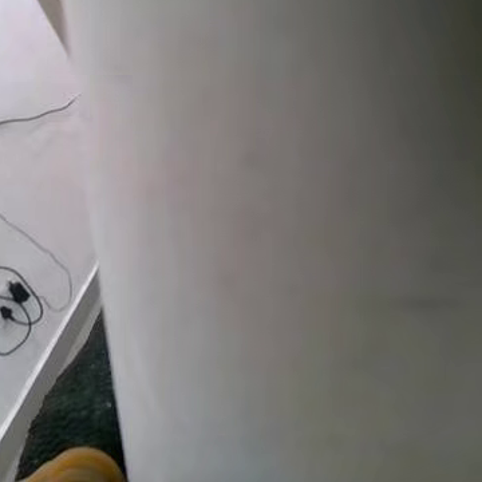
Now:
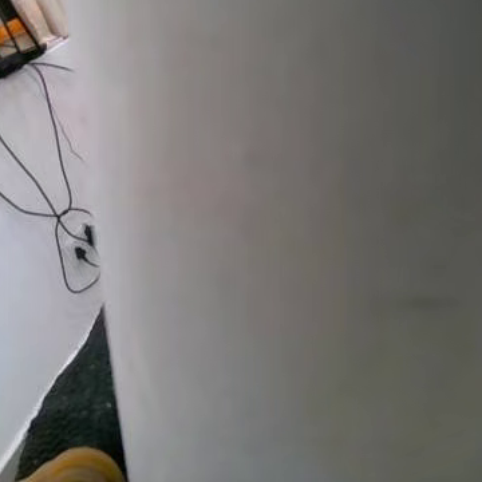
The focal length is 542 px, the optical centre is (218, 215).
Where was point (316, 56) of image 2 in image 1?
out of view
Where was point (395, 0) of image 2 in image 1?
out of view
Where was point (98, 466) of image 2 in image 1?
on the gripper
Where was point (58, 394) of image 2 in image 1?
on the gripper
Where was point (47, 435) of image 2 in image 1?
on the gripper
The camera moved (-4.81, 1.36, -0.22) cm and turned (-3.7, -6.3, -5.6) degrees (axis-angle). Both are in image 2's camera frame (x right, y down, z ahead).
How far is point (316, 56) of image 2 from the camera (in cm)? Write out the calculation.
In image 1: out of view, so can't triangulate
Depth ≈ 4.2 cm
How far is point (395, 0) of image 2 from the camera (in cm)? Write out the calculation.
In image 1: out of view, so can't triangulate
Depth ≈ 4.1 cm
